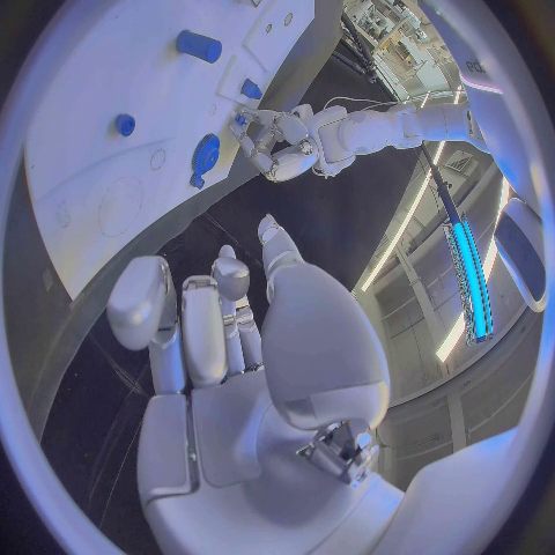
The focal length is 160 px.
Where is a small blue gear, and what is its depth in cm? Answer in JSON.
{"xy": [205, 156], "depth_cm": 21.3}
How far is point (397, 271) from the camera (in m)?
2.347
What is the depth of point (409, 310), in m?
1.969
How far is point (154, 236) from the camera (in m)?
0.229
